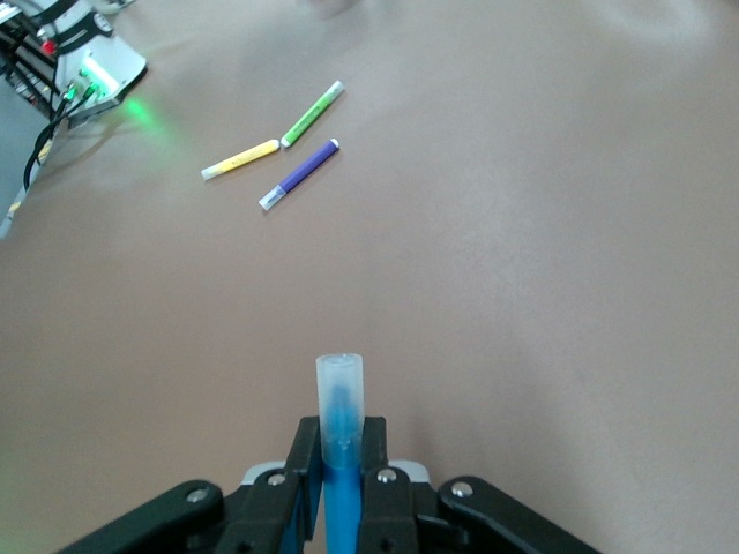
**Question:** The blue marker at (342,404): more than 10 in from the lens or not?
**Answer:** nope

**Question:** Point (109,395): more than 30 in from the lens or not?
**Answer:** nope

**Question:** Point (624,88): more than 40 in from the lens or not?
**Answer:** nope

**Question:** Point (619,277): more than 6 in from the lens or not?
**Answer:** yep

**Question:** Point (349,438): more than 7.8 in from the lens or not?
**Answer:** nope

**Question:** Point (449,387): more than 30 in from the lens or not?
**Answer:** nope

